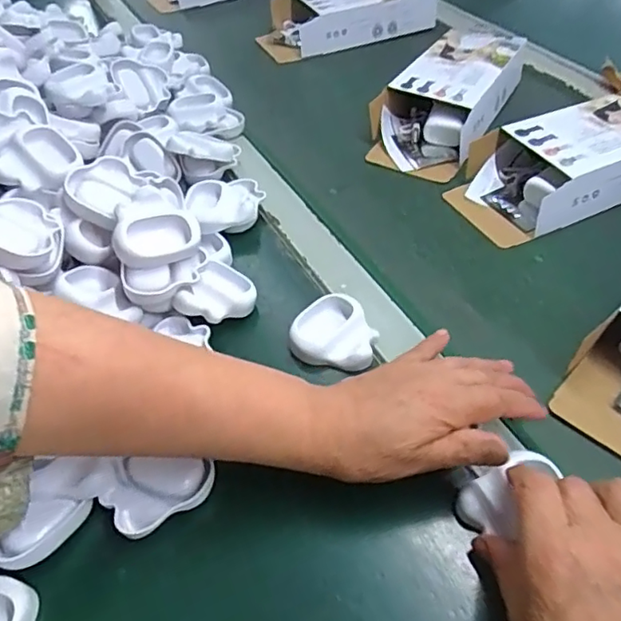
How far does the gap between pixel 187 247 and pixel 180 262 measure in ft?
0.05

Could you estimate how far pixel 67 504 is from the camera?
325 millimetres

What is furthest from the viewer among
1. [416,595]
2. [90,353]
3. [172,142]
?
[172,142]

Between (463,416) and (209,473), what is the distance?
154 mm

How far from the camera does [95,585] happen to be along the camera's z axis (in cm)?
31.1

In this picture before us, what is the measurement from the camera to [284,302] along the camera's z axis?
46.1 cm

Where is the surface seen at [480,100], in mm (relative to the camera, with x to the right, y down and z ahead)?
(172, -213, 566)

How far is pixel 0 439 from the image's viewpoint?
0.849 feet

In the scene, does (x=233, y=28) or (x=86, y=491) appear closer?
(x=86, y=491)

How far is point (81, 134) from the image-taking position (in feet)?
1.77

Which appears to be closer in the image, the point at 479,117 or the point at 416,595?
the point at 416,595

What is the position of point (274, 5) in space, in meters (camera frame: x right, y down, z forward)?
(-0.051, -0.428, 0.785)

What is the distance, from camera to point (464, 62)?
0.62 metres

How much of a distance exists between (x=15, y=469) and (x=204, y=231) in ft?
0.81

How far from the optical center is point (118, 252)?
0.40m

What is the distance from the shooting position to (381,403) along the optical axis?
313 mm

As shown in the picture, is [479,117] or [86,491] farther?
[479,117]

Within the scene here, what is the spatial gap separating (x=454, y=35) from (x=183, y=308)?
47.7 centimetres

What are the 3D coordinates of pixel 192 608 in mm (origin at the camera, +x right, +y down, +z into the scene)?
(-64, 163, 306)

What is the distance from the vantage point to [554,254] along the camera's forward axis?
1.563ft

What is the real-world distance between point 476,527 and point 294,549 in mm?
104

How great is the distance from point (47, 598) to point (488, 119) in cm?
57.0

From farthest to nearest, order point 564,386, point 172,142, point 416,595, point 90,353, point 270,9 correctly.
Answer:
1. point 270,9
2. point 172,142
3. point 564,386
4. point 416,595
5. point 90,353
